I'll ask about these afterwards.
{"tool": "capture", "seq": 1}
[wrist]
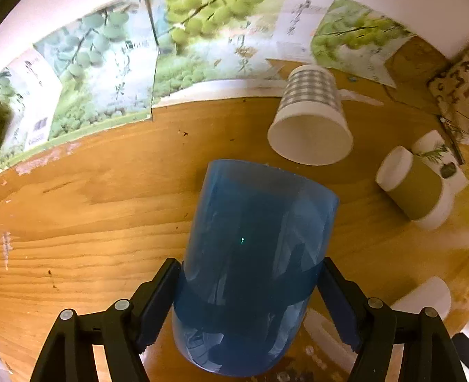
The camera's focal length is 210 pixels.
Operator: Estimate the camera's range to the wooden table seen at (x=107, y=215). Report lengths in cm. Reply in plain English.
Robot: Depth: 17.5 cm.
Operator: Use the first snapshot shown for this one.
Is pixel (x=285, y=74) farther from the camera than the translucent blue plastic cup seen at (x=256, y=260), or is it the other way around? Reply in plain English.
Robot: Probably pixel (x=285, y=74).
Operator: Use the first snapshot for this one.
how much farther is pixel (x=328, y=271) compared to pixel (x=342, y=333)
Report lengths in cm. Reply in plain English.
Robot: Depth difference is 2.5 cm.
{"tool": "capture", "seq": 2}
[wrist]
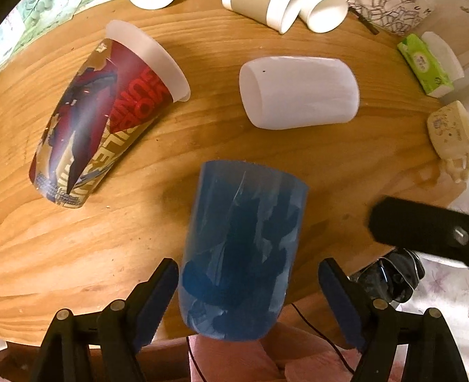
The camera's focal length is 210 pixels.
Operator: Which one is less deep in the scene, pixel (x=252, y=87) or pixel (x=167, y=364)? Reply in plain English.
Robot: It's pixel (x=252, y=87).
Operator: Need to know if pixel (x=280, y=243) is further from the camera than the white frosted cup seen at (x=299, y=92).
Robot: no
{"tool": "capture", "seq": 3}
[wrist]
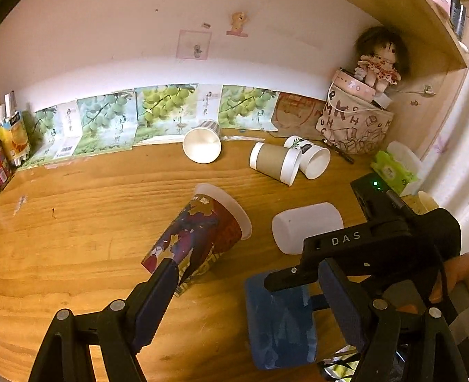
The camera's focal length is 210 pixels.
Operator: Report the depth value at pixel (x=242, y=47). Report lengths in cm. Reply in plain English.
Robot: The depth is 41.2 cm.
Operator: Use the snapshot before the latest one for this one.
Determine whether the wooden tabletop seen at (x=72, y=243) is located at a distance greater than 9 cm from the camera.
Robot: yes
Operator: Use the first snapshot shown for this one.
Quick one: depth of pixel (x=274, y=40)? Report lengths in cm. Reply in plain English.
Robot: Pixel (x=274, y=40) sits about 23.1 cm away.
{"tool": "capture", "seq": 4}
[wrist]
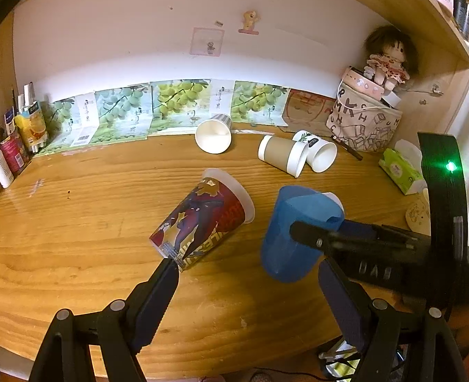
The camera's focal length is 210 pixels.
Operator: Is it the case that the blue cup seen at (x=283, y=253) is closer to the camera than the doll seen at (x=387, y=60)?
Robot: yes
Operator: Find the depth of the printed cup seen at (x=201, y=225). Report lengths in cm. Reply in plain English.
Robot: About 22.3 cm from the camera.
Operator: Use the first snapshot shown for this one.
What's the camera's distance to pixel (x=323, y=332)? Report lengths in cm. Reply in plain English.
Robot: The depth is 11.1 cm.
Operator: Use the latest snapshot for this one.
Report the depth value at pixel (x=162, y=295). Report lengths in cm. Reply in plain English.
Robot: Roughly 8.5 cm from the viewpoint.
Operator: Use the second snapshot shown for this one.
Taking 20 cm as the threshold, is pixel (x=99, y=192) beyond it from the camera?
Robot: no
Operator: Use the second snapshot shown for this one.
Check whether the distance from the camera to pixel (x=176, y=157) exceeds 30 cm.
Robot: no
